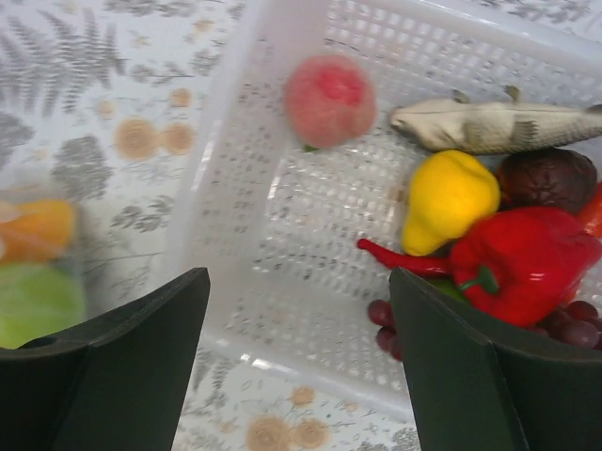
If you ran np.fliplr on the photo, which side would the dark wrinkled fruit near (552,178) appear on, right or left?
left
From the camera's view, to catch the yellow fruit near (454,192) before it topples sideways into the dark wrinkled fruit near (552,178), put the support on its right or left side?
right
To tow the yellow fruit near (454,192) toward the nearer side edge of the picture, do you pull it left?
no
